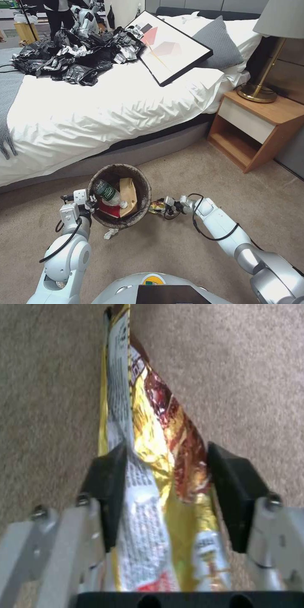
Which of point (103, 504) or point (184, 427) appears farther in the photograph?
point (184, 427)

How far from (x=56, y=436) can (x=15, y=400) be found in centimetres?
4.6

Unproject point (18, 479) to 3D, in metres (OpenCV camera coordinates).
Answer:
(-0.101, 0.013, 0.151)

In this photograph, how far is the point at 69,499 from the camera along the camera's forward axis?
0.150m

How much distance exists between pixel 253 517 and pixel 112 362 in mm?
109

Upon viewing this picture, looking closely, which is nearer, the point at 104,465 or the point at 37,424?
the point at 104,465

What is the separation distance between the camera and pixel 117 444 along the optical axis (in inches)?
5.16

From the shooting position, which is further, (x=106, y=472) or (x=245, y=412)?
(x=245, y=412)

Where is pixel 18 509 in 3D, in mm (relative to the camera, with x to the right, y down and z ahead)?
(-96, 29, 145)

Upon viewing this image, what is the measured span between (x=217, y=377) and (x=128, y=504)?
14.1cm

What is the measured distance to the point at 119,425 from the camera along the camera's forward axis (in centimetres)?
13.3

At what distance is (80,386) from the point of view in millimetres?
183

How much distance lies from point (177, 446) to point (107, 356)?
0.222ft

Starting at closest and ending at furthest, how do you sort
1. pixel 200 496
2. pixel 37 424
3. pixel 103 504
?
pixel 103 504, pixel 200 496, pixel 37 424

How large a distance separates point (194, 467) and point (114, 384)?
0.066 metres

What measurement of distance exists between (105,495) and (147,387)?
6.9cm

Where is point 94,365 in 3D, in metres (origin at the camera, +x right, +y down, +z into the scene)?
(-0.054, -0.064, 0.192)

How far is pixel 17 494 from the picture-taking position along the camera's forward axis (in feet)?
0.485

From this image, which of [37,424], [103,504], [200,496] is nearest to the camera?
[103,504]

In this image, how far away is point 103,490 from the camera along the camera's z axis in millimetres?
91

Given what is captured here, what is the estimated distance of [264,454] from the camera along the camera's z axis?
0.592 ft

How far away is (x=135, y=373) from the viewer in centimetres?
13.6

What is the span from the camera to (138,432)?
0.422ft
